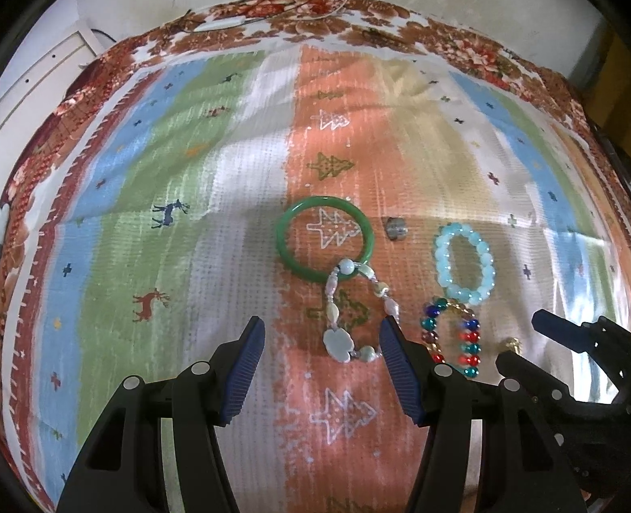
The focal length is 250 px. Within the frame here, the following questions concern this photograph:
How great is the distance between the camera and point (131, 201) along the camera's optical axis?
0.193m

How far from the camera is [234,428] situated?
0.122 metres

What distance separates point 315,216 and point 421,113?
0.228 m

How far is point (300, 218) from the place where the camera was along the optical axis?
0.194 m

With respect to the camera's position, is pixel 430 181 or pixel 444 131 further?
pixel 444 131

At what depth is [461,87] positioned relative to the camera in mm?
339

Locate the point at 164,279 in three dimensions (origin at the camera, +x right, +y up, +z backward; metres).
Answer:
(-0.115, -0.017, -0.163)

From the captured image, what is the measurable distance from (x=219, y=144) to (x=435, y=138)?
0.245 metres

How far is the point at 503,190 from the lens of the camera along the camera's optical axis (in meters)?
0.218

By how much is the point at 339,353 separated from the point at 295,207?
115mm

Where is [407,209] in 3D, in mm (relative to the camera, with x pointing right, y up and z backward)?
(79, 41, -201)

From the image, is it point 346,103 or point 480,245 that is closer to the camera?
point 480,245

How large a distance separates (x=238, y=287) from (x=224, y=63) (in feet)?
1.374

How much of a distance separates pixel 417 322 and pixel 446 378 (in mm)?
98

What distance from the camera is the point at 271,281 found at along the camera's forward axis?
16.9 cm

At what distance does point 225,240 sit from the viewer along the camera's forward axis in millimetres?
180

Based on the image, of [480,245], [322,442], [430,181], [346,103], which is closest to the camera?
[322,442]

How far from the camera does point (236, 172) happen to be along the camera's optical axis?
0.209 meters

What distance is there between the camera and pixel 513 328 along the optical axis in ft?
0.515

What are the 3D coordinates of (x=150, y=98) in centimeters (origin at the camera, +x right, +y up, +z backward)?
(-28.0, 26.6, -28.5)

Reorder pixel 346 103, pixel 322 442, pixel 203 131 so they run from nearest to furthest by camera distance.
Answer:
1. pixel 322 442
2. pixel 203 131
3. pixel 346 103

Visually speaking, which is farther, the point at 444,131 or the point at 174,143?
the point at 444,131

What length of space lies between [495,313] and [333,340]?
0.139 m
